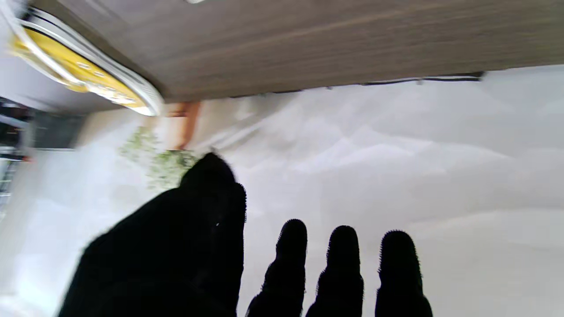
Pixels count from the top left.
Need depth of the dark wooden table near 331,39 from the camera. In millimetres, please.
Around 282 millimeters.
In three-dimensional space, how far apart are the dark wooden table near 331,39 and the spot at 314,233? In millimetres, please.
Around 243 millimeters.
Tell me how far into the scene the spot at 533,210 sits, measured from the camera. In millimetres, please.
Around 237 millimeters.
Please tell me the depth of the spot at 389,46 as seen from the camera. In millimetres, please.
Around 274 millimeters.
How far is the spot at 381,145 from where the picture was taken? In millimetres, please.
Around 309 millimeters.
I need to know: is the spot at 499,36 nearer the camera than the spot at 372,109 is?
Yes.
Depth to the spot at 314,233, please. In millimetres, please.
Around 327 millimeters.
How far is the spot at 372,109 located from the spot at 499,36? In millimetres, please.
Around 135 millimeters.
